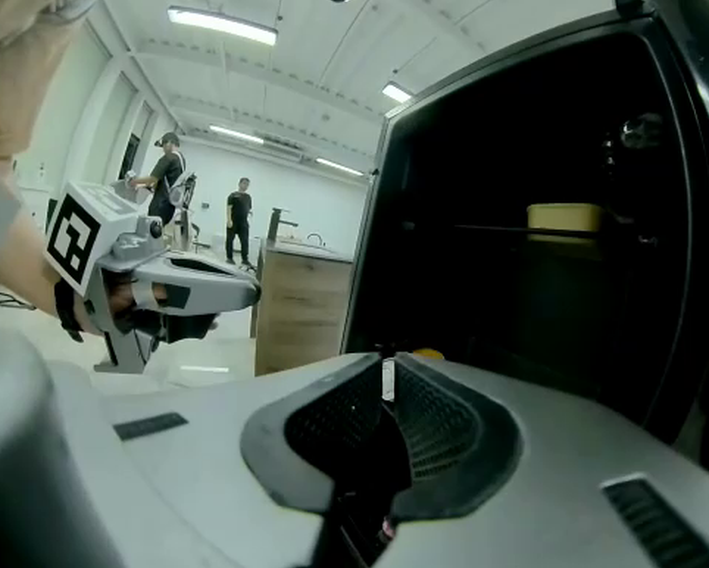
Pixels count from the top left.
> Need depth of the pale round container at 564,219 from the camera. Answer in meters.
0.195 m
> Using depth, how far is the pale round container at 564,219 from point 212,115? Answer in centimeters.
591.8 cm
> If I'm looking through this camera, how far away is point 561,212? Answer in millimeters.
197 mm
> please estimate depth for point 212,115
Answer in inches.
142.2 in
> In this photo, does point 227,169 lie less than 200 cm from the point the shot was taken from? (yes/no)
No
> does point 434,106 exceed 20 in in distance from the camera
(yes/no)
No
